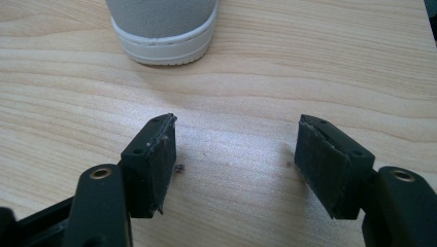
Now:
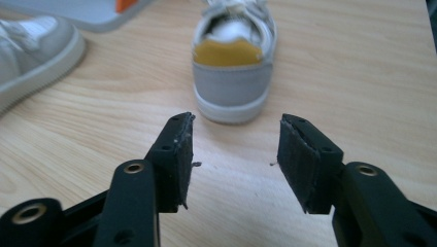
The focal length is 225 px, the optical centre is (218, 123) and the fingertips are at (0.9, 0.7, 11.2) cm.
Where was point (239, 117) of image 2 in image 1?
[180, 56]
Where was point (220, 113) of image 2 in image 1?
[152, 52]
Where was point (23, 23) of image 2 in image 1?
out of view
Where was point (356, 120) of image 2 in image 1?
[329, 51]
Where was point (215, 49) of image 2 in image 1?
out of view
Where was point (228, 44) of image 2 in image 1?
out of view
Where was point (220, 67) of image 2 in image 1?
out of view
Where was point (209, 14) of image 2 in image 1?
out of view
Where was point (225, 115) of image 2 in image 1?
[159, 55]
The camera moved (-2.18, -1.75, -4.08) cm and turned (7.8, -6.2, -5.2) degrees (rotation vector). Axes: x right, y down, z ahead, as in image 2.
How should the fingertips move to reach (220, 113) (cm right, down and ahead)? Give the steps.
In image 1: (152, 52)
Lens distortion: small
Corrected for the turn = (152, 52) rotated by (-7.8, 6.2, 5.2) degrees = (184, 81)
Disparity in x = 184 - 220 = -36 px
Pixels from centre = 184 - 218 = -34 px
Depth = (focal length * move right - pixels from centre * move ahead) / disparity = (225 * (-2.18) - (-34) * (-4.08)) / (-36) = (-490.5 - 138.72) / (-36) = -629.22 / (-36) = 17.5 cm
Right of the camera = (x - centre x) * depth / focal length = (220 - 218) * 17.5 / 225 = 0.2 cm
Down from the camera = (y - centre y) * depth / focal length = (113 - 123) * 17.5 / 225 = -0.8 cm
From the fingertips = (right, down, depth) - fingertips = (0.2, -0.8, 17.5) - (0.9, 0.7, 11.2) = (-0.7, -1.5, 6.3) cm
Between the fingers? no
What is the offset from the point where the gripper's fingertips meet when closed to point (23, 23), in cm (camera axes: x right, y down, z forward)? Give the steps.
In image 1: out of view, so can't triangulate
Depth by eye: about 20.5 cm
Right of the camera: about -17.9 cm
Down from the camera: about -9.2 cm
From the fingertips = (right, down, depth) - fingertips = (-17.9, -9.2, 20.5) - (0.9, 0.7, 11.2) = (-18.8, -9.9, 9.3) cm
Between the fingers? no
